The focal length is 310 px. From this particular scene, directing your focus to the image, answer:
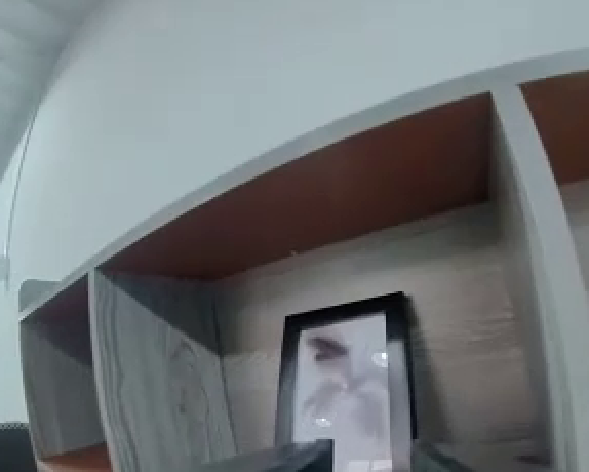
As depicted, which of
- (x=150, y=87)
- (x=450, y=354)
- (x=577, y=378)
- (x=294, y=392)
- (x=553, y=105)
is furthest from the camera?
(x=150, y=87)

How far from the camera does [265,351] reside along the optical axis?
0.975 feet

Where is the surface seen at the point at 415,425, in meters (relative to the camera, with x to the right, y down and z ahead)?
(0.076, 0.125, 0.168)

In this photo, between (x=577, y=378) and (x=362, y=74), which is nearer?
(x=577, y=378)

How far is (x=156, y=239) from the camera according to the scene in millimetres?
219

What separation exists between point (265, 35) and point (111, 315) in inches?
15.60

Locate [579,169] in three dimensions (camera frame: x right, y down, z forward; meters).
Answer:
(0.188, -0.055, 0.156)

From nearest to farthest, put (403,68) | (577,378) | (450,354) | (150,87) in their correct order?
1. (577,378)
2. (450,354)
3. (403,68)
4. (150,87)

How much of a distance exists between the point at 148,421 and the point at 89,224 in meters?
0.503

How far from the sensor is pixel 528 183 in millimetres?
89

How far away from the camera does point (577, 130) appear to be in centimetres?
11.8

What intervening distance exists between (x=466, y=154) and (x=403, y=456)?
0.187 metres

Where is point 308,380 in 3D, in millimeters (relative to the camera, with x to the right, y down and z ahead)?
(8, 114, 230)

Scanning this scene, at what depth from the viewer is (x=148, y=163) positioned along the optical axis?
0.508 metres

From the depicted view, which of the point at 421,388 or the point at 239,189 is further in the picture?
the point at 421,388

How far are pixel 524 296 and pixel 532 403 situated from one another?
0.092 m

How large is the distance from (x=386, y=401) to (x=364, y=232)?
139mm

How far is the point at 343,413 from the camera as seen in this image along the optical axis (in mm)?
198

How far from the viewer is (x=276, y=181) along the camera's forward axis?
168 mm

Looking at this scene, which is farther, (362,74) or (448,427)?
(362,74)

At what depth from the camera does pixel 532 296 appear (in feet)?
0.368

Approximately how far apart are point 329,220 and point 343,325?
0.277 feet

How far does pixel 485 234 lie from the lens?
207 millimetres
